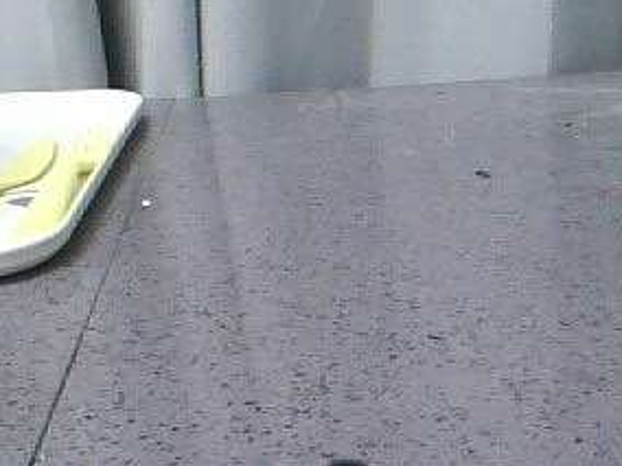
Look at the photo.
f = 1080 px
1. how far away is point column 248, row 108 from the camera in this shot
0.671 meters
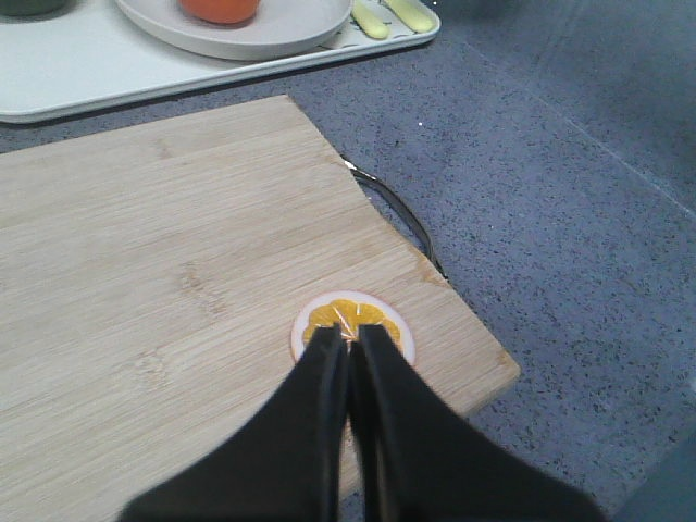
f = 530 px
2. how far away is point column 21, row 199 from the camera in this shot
0.278 meters
